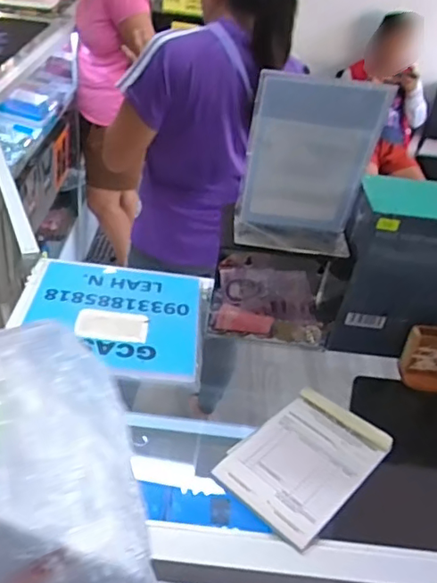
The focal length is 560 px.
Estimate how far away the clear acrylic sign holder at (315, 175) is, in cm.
57.2
